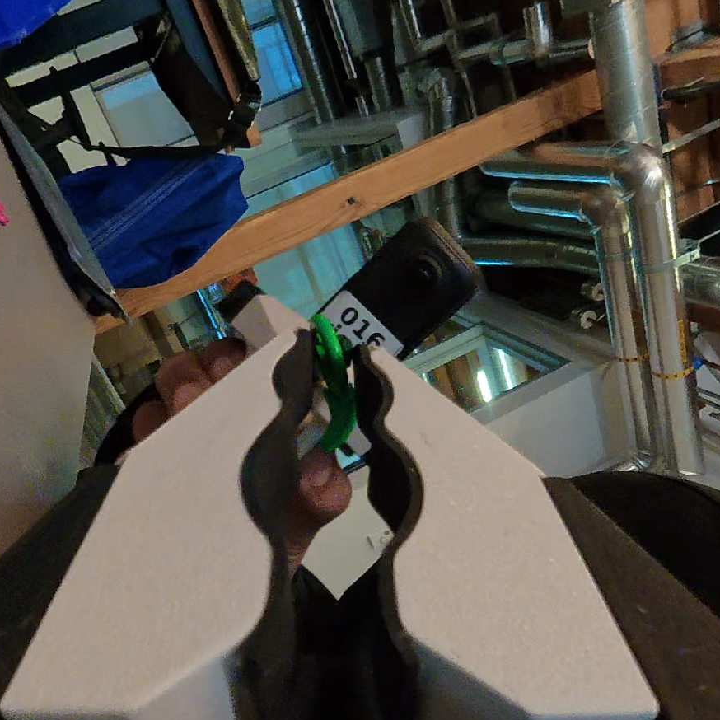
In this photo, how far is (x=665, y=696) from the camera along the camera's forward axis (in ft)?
0.210

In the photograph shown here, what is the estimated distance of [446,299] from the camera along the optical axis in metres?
0.307

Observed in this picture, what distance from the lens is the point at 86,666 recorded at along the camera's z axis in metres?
0.065

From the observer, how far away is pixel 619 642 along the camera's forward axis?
0.070 m

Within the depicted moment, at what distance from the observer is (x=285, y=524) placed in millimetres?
257

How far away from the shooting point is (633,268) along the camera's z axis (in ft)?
9.863

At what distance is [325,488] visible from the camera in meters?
0.241

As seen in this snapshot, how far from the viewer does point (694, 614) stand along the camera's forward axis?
0.073m
